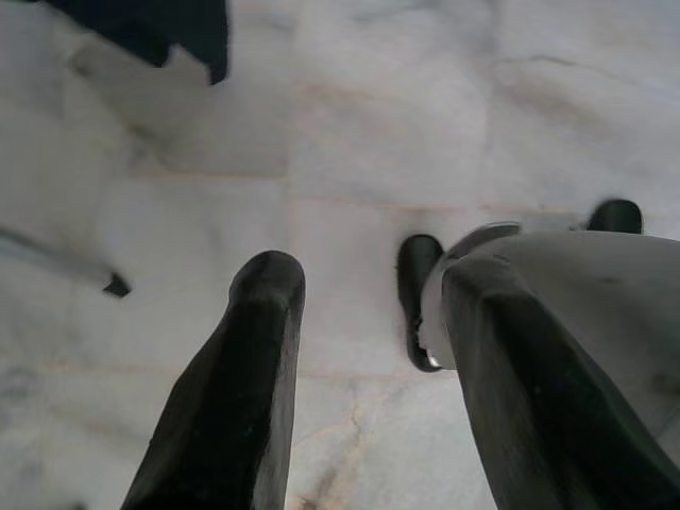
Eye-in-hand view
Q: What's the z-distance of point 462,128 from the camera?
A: 58.3 cm
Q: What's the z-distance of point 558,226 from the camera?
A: 59.3 cm
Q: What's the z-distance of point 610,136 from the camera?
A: 57.6 cm
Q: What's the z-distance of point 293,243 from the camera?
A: 60.9 cm
